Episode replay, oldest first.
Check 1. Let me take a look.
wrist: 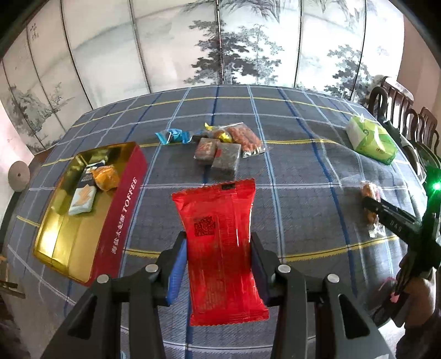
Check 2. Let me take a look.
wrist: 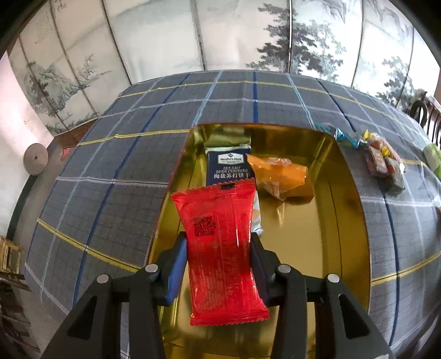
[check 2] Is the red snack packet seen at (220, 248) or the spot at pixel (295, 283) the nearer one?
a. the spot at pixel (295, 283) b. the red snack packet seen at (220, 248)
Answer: a
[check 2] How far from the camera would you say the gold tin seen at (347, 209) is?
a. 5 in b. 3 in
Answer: a
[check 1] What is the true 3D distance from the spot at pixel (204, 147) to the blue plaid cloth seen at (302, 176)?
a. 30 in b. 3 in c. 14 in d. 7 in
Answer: d
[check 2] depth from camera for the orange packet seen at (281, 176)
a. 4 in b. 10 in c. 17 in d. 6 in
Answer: d
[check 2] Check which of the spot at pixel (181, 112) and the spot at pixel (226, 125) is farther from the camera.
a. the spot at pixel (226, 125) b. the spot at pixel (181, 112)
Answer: b
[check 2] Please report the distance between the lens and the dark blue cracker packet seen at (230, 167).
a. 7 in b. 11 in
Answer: a
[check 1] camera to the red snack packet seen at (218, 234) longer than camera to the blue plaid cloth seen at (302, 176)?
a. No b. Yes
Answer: a
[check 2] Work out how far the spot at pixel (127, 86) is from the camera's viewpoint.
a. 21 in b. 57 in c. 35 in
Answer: c
